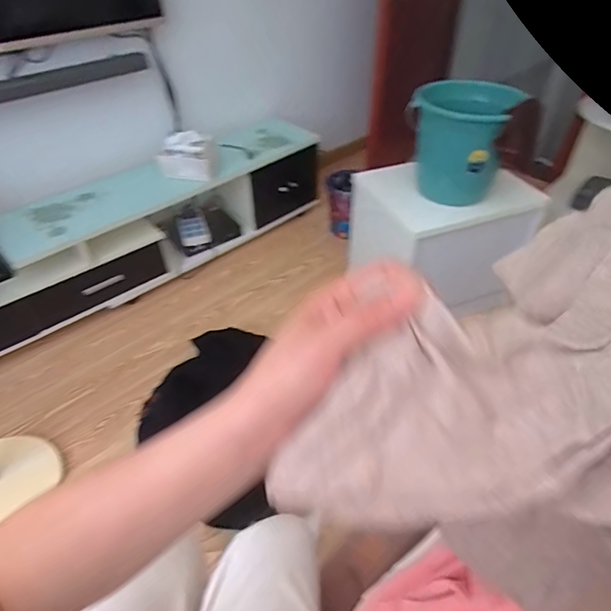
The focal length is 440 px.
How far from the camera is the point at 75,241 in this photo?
4.380 feet

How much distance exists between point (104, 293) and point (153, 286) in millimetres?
185

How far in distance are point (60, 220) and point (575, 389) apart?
1.515 metres

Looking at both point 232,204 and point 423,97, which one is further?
point 232,204

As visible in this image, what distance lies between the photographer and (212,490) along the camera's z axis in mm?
262

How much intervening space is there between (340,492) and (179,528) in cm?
11.3

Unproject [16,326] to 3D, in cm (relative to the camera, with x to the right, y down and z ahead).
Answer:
(-87.1, 6.4, 131.6)

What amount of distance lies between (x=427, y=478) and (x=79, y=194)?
5.072ft

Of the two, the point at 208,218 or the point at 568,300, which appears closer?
the point at 568,300

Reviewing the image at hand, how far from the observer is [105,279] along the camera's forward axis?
147.0 centimetres

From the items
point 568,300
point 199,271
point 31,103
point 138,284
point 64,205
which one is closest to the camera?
point 568,300

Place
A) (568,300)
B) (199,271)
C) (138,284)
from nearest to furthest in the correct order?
(568,300), (138,284), (199,271)

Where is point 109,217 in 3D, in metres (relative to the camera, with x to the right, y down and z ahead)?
(-0.626, -0.283, 1.398)

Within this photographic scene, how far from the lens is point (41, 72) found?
126.7cm

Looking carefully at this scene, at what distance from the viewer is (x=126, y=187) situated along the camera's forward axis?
1.478m

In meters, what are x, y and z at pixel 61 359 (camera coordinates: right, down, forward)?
(-0.784, 0.172, 1.403)

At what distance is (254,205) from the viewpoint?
1.966 m

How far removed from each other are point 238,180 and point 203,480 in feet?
5.407

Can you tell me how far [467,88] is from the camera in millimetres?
1324

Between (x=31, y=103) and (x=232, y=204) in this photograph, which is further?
(x=232, y=204)

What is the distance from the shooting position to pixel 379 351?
22.5 cm

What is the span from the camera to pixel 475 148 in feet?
4.016

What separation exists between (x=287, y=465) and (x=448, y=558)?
36.9 cm
